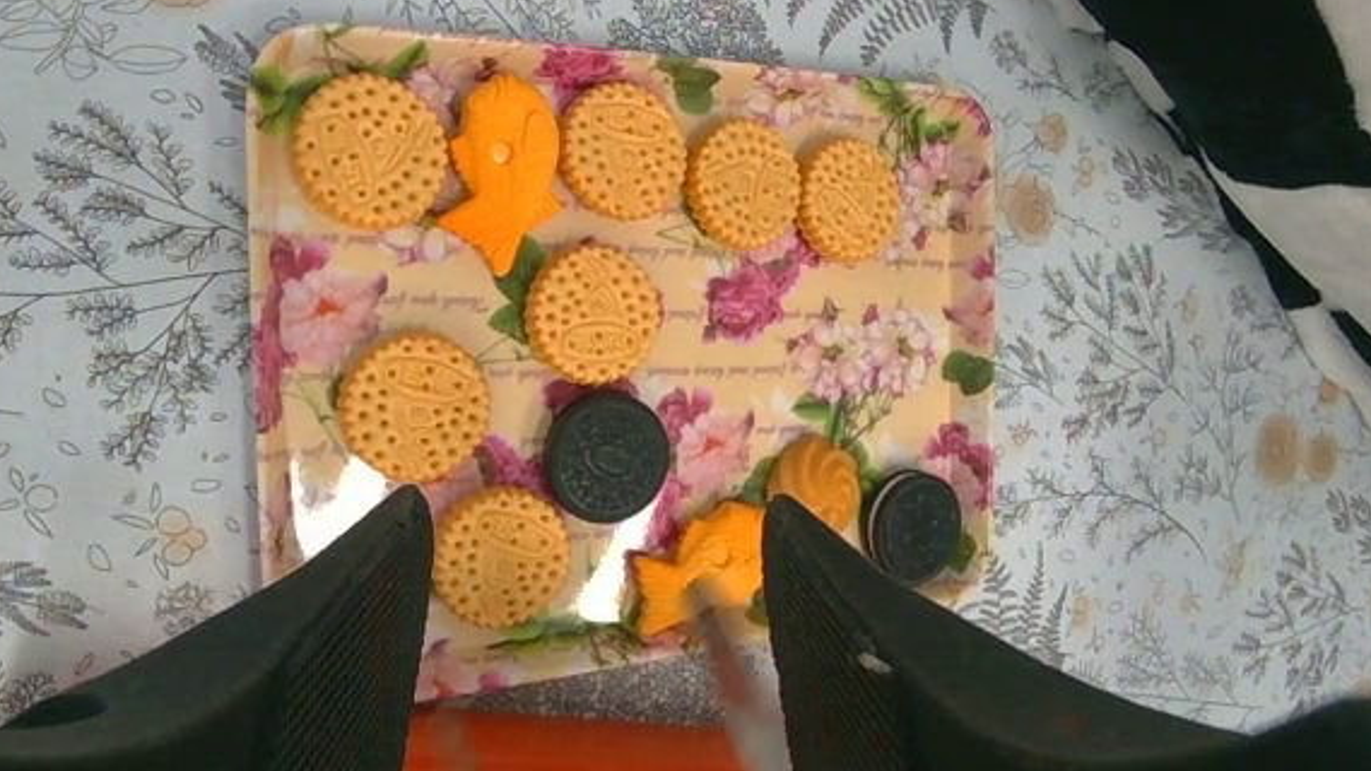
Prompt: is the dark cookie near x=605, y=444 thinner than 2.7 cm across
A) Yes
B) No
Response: B

